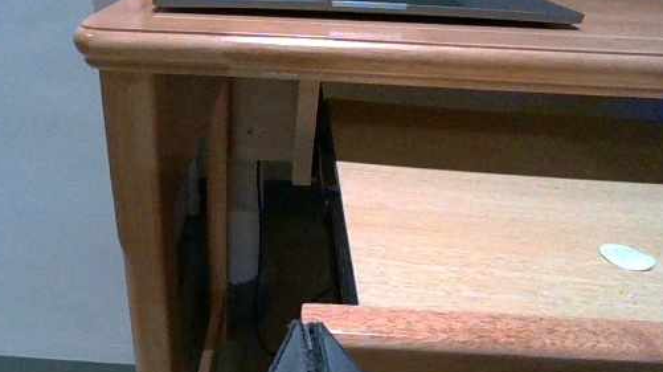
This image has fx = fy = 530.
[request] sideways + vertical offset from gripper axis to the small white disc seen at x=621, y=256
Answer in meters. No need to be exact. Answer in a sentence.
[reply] The alignment correction needed for the small white disc seen at x=621, y=256 in the gripper frame is 0.18 m to the right and 0.08 m down.
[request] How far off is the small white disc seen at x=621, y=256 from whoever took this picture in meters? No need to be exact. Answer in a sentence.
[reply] The camera is 0.27 m from the small white disc seen at x=621, y=256.
